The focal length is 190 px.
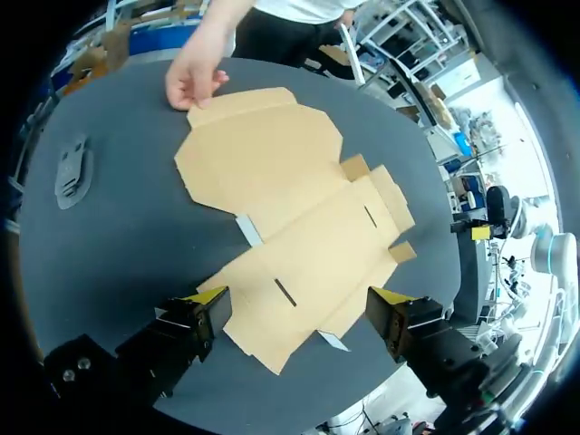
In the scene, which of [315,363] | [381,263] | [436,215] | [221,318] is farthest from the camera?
[436,215]

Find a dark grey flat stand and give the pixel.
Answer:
(73, 167)

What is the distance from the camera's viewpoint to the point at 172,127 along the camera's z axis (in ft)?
0.64

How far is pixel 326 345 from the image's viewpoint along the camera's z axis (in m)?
0.23

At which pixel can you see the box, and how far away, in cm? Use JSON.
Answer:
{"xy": [282, 208], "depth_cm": 24.2}

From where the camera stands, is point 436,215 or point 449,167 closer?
point 436,215

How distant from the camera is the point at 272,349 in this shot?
194mm

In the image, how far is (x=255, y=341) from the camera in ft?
0.62

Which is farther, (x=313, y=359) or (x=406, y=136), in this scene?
(x=406, y=136)

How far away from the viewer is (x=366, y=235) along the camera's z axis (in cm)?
30.2

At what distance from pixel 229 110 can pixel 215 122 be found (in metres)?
0.03

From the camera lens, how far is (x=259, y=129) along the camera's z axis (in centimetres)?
25.3

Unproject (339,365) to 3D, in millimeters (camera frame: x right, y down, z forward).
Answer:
(63, 218, 228)

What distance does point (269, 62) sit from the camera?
30.0 centimetres

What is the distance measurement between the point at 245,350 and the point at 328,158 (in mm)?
303

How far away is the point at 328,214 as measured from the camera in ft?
0.90

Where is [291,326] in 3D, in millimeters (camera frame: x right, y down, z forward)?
(-8, 128, 212)

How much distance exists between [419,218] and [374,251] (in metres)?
0.20

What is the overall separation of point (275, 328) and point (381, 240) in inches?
9.13
